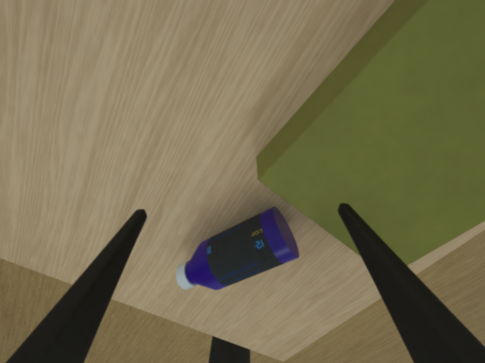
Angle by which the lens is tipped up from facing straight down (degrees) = 27
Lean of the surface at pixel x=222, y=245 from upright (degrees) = 22
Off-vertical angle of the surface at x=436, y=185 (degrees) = 90
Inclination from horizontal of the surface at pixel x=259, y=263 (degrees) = 0
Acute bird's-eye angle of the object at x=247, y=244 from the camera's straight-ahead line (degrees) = 53
